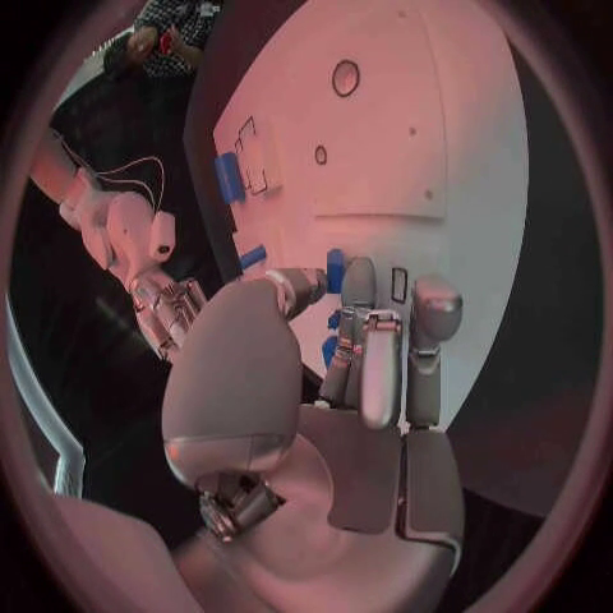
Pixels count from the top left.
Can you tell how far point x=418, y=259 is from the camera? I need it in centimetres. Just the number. 10
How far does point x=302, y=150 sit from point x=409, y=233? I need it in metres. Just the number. 0.10
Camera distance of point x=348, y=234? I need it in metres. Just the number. 0.13
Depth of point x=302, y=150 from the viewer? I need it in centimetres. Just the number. 12
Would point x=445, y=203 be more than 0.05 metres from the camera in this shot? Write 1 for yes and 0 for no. 1
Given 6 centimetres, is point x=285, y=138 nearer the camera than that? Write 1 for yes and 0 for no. 0
